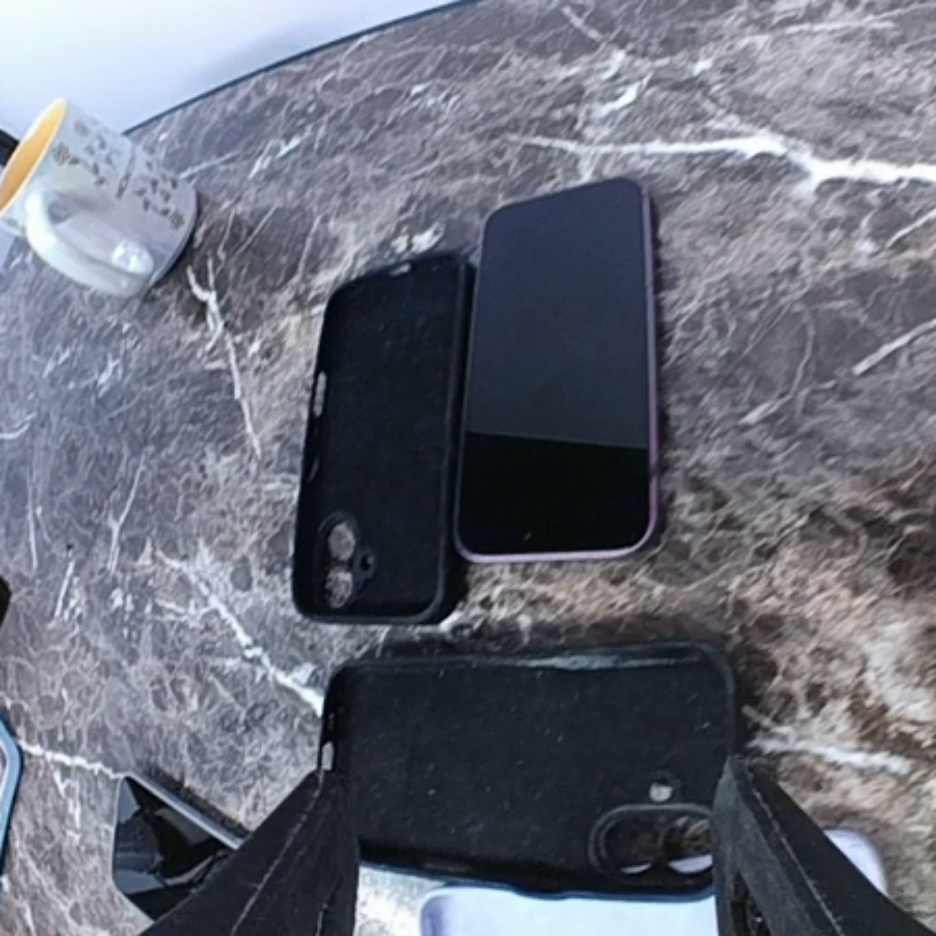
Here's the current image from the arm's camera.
which direction should the robot hand go, and how much, to face the mug at (92, 204) straight on
Measure in cm. 25.7cm left and 6.6cm up
Am I, at my fingertips, closer than 40cm to the black phone case at (374, 548)? yep
Along the approach vector, what's the offset from the TCP to the mug at (92, 204) in cm? 30.7cm
